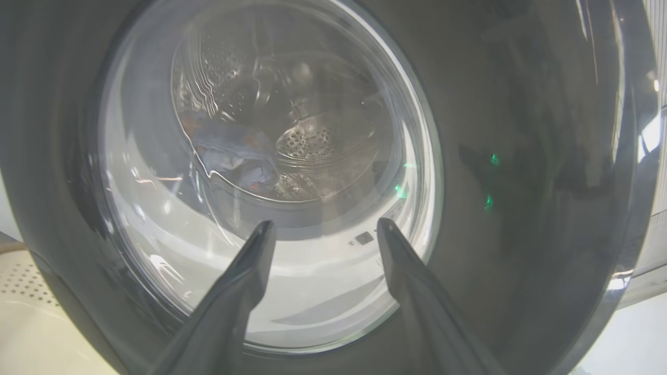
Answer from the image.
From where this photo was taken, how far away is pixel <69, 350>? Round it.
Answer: 36 centimeters, roughly.
